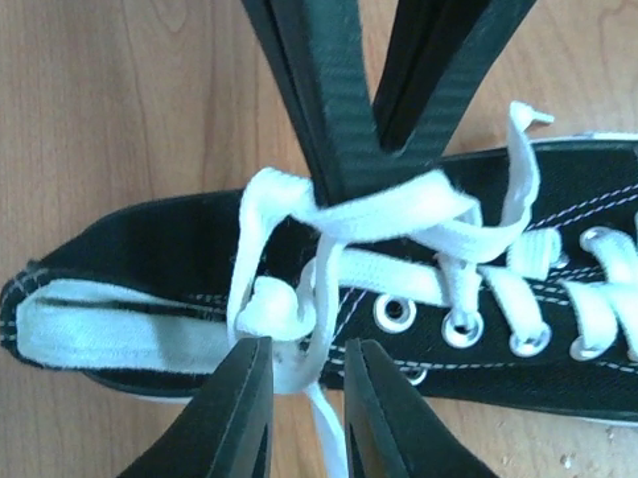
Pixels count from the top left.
Teleop check — nudging the hand 6.2 cm forward, would it still be short of the shoe located at (584, 307)?
(a) Yes
(b) No
b
Is my end effector aligned on the metal eyelet located at (394, 310) inside 4 cm?
(a) Yes
(b) No
a
aligned with the shoe located at (584, 307) within 5 cm?
(a) No
(b) Yes
a
How far past the fingertips, in the pointing direction, is the metal eyelet located at (394, 310)?
(a) 4.2 cm
(b) 2.7 cm
b
